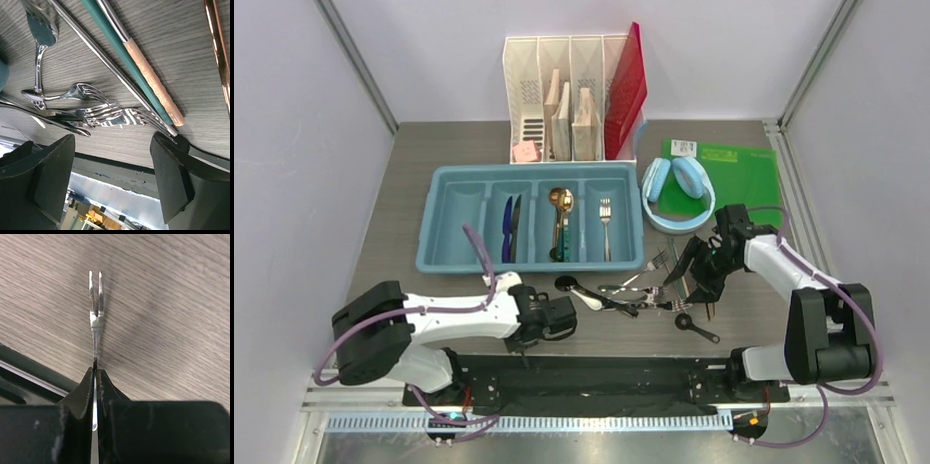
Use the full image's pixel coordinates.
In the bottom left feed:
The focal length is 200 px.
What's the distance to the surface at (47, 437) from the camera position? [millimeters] approx. 31 millimeters
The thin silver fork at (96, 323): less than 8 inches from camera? yes
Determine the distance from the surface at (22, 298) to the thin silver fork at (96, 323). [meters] approx. 0.055 meters
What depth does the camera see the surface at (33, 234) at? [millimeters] approx. 120 millimeters
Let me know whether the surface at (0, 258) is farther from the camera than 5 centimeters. yes
